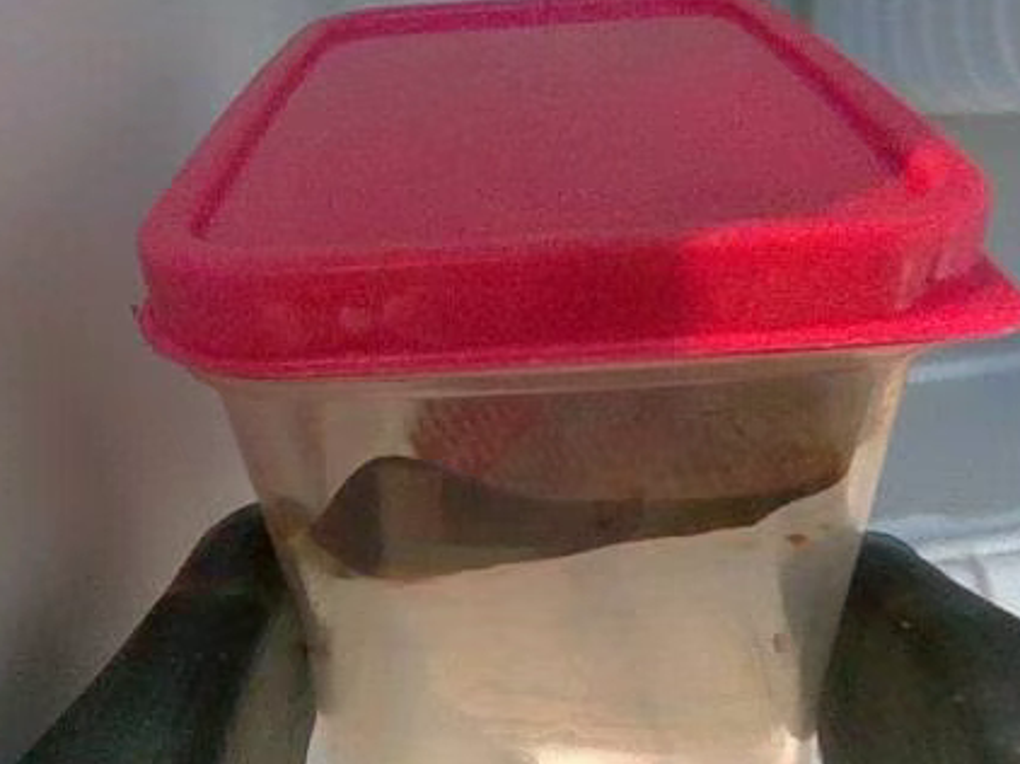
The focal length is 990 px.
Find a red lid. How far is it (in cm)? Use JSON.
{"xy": [607, 175], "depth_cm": 7.5}
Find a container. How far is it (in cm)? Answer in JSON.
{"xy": [554, 291], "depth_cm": 6.2}
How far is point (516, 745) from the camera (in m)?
0.100
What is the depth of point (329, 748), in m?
0.099
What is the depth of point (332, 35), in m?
0.118
